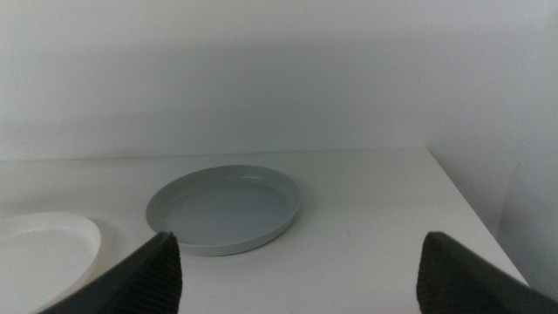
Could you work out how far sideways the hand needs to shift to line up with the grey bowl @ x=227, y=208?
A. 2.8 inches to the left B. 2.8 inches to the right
A

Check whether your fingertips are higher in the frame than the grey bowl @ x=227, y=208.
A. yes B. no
B

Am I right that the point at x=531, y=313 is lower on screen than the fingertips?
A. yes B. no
A

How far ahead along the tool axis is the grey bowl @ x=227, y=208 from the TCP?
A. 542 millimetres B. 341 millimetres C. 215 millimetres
B

